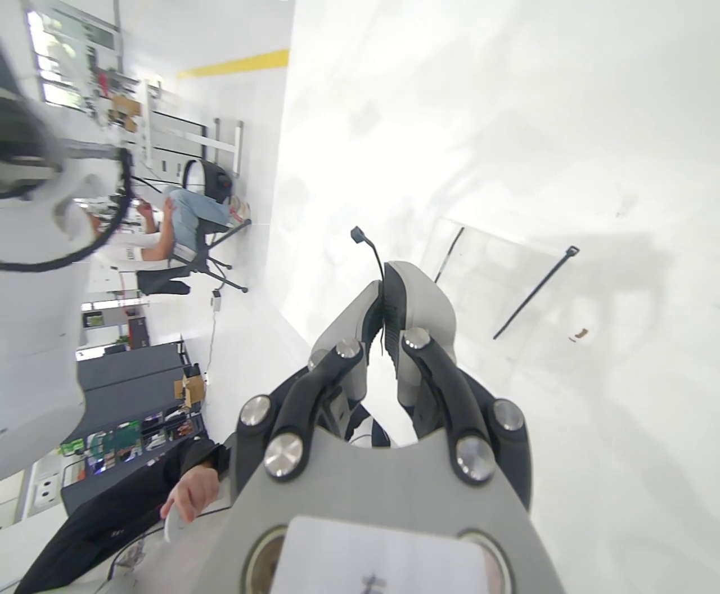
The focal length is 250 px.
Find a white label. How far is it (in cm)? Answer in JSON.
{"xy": [326, 556], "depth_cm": 4.5}
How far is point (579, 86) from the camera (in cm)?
15.8
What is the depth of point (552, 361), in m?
0.175
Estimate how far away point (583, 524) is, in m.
0.168
